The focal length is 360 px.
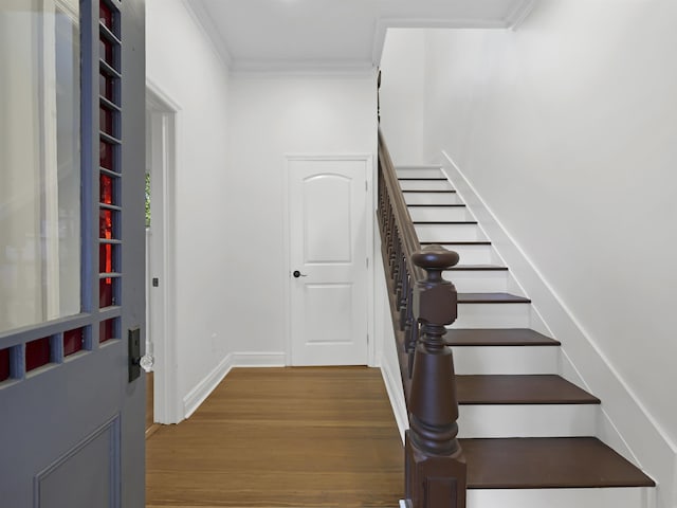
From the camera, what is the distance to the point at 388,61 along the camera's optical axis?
203 inches

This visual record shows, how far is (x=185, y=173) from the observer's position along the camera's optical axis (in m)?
2.53

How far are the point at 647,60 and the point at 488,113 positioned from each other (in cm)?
167

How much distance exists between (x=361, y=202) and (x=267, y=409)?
2.00 metres

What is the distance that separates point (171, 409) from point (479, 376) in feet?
6.50

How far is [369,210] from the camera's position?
11.5 feet

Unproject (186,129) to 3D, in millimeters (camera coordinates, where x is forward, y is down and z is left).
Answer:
(2545, -884, 1080)

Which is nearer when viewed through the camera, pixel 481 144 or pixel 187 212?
pixel 187 212

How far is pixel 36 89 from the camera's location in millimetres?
686

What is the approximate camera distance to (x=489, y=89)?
313 cm

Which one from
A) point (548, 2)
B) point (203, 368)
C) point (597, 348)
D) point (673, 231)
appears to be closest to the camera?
point (673, 231)

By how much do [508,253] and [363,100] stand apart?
77.5 inches

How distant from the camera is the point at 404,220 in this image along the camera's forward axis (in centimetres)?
212

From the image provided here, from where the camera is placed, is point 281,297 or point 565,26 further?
point 281,297

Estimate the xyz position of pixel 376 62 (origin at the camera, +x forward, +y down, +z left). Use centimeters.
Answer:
(338, -180, -35)

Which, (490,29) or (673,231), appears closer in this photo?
(673,231)

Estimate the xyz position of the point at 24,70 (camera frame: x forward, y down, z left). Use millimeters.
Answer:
(663, -340, 581)

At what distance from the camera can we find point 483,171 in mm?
3172

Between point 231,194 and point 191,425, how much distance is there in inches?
81.3

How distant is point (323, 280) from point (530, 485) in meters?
2.37

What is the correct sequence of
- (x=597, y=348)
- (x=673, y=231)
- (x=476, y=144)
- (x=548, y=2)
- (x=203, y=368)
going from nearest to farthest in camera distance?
(x=673, y=231) < (x=597, y=348) < (x=548, y=2) < (x=203, y=368) < (x=476, y=144)

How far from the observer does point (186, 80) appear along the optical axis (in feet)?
8.24

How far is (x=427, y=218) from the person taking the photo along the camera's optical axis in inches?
135
